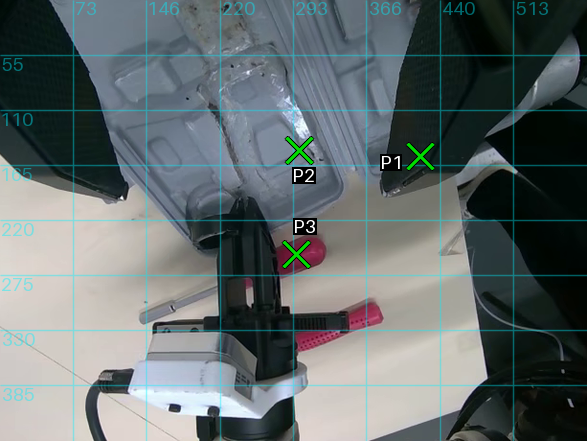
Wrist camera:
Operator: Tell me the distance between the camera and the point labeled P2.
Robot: around 255 mm
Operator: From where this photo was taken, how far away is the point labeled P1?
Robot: around 75 mm
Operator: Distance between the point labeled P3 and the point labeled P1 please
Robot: around 232 mm
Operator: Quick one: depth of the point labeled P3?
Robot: around 302 mm
